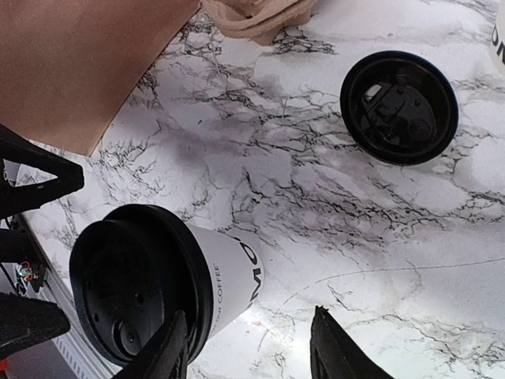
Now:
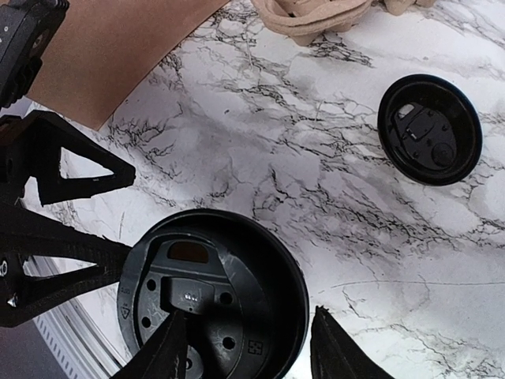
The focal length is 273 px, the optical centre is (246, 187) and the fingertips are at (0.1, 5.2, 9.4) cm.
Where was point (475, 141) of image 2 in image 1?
[450, 112]
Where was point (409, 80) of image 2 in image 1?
[370, 60]
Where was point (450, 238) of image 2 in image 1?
[438, 218]
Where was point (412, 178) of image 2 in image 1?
[385, 161]
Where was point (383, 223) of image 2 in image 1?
[361, 211]
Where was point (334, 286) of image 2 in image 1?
[318, 280]
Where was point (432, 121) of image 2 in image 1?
[402, 98]
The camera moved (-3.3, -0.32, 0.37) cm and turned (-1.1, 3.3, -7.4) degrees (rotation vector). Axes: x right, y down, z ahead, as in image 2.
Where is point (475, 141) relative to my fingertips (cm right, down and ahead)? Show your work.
Same point in image 1: (450, 112)
Lens distortion: too large to triangulate
Depth: about 15.5 cm
Right of the camera: about 17.6 cm
Down from the camera: about -3.5 cm
From the fingertips = (right, down, depth) - fingertips = (17.6, -3.5, 15.5) - (0.1, 5.2, 9.4) = (17.5, -8.7, 6.1) cm
Between the fingers? no
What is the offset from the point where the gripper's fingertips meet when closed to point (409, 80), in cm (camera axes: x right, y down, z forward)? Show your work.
Same point in image 1: (370, 60)
Lens distortion: too large to triangulate
Depth: about 17.6 cm
Right of the camera: about 12.8 cm
Down from the camera: about -8.3 cm
From the fingertips = (right, down, depth) - fingertips = (12.8, -8.3, 17.6) - (0.1, 5.2, 9.4) = (12.7, -13.5, 8.2) cm
Between the fingers? no
